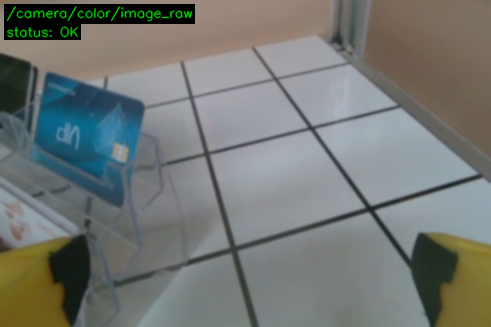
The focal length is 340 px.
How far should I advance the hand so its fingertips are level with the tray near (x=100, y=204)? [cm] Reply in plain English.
The approach depth from the fingertips to the tray near (x=100, y=204) is about 6.4 centimeters.

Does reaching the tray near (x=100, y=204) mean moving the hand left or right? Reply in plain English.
To grasp the tray near (x=100, y=204), the jaws have to slide left.

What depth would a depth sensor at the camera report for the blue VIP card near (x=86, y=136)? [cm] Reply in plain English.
The blue VIP card near (x=86, y=136) sits 17.9 centimeters from the camera.

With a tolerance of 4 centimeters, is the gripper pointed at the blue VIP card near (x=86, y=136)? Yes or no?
no

